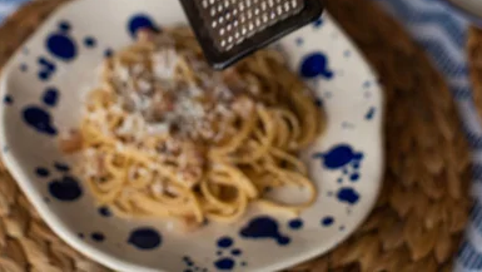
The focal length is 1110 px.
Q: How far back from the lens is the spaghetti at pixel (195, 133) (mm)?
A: 668
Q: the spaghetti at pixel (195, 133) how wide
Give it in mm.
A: 143
